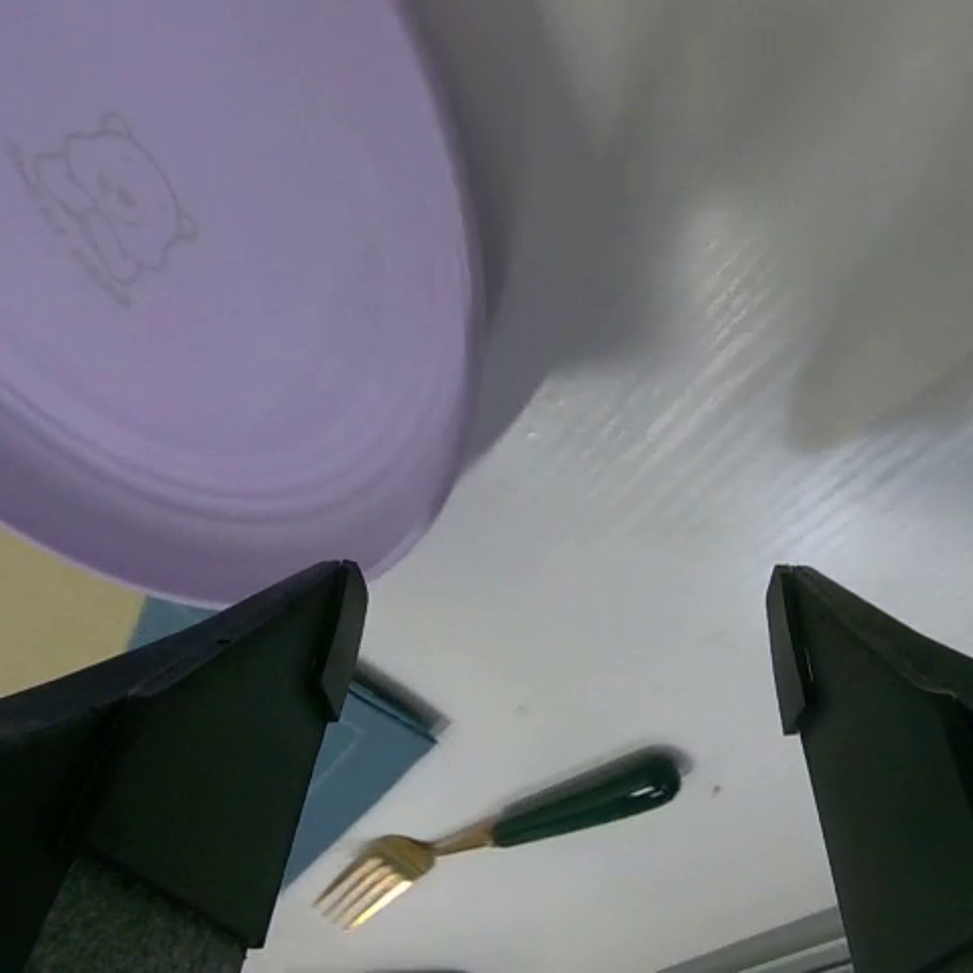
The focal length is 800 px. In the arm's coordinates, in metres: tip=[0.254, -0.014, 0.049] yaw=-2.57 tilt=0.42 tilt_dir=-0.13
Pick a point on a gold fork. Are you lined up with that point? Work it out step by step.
Gold fork: at (641, 781)
Spot straight below the gripper: (620, 482)
Gap right in the picture ≈ 0.009 m
Gap up in the picture ≈ -0.100 m
Picture right, in the arm's axes = (cos(yaw), sin(yaw)) = (cos(-2.57), sin(-2.57)) = (-0.841, -0.541)
Picture up, in the arm's axes = (-sin(yaw), cos(yaw)) = (0.541, -0.841)
Move = gap right × picture right + gap up × picture up = 0.009 × (-0.841, -0.541) + (-0.100) × (0.541, -0.841) = (-0.062, 0.079) m
Target = tip + move = (0.254, -0.014) + (-0.062, 0.079) = (0.192, 0.065) m
Length of the move = √((-0.062)² + 0.079²) = 0.100 m
Lined up (within 0.02 m)? 0.100 ≥ 0.02, so no
